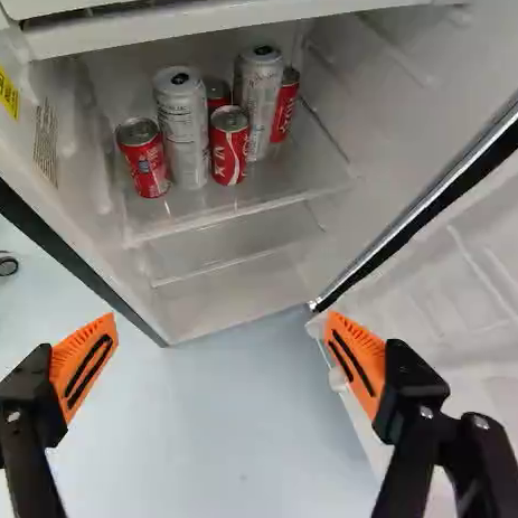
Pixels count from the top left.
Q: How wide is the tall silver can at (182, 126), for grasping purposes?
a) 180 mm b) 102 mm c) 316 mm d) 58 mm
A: d
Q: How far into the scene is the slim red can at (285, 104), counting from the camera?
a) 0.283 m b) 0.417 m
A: b
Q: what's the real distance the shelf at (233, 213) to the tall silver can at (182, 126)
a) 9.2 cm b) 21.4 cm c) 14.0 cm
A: c
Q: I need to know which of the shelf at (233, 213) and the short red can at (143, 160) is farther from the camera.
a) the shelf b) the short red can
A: a
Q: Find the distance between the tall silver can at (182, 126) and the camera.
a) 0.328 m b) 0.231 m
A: a
